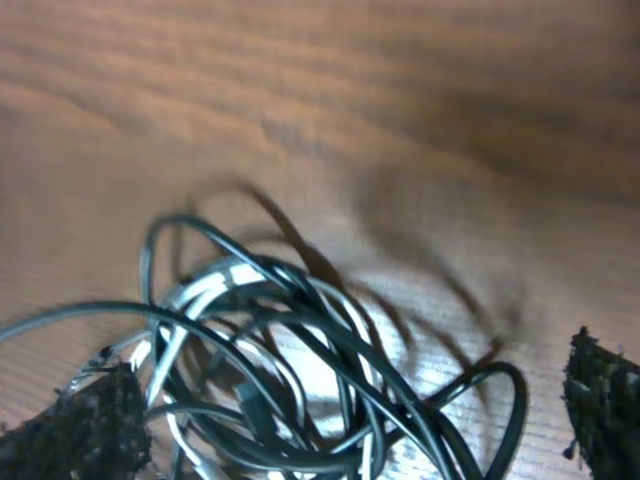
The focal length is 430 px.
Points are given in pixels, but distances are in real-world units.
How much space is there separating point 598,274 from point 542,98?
0.066 metres

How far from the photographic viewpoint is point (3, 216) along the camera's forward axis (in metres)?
0.241

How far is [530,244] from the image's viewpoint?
0.509 feet

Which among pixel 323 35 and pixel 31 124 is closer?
pixel 323 35

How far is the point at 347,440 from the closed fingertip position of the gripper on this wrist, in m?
0.090

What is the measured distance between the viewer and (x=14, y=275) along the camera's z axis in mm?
241

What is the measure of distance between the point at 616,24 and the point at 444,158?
7.3cm

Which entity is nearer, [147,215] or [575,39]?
[575,39]

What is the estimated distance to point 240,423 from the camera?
186 mm

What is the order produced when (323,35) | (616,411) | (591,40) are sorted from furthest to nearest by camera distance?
1. (323,35)
2. (591,40)
3. (616,411)

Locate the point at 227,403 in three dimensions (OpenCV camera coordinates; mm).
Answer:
(-42, 75, 201)

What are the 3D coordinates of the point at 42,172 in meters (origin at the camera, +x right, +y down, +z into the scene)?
(-0.144, -0.035, 0.231)

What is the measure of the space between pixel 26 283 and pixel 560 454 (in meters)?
0.266

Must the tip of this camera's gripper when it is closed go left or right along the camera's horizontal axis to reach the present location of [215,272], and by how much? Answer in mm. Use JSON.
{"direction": "left", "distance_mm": 51}

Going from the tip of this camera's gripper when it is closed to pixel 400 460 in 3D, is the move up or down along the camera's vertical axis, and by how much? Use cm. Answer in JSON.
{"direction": "down", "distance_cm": 5.6}

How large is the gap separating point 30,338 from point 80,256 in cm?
5.8

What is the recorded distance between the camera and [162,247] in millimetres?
209

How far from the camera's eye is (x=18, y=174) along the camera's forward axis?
0.237 metres

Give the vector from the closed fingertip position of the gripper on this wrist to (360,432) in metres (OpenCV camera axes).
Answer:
(0.011, 0.041, 0.073)

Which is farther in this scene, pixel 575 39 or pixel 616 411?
pixel 575 39

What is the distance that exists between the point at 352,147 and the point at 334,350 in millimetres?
82

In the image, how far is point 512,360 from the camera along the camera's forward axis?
0.159m

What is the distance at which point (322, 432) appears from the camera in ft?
0.611

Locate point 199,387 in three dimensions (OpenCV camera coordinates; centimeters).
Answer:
(-5.6, 6.8, 20.4)

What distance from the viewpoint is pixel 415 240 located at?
0.169 meters

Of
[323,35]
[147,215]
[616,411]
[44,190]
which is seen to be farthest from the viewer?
[44,190]

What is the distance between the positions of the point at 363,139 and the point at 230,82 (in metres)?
0.067
